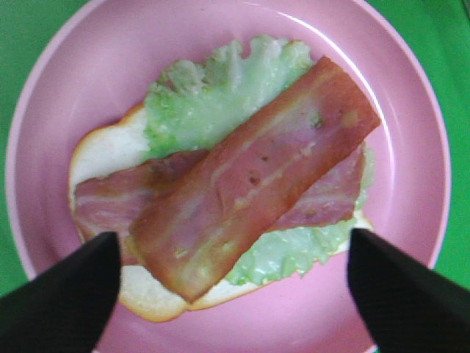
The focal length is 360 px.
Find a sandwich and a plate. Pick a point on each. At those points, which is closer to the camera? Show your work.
Sandwich: pixel (229, 183), depth: about 14.6 cm
Plate: pixel (95, 70), depth: about 17.0 cm
Depths: 14.6 < 17.0
Answer: sandwich
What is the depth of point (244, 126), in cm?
16.2
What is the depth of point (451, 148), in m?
0.226
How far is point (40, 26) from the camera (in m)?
0.177
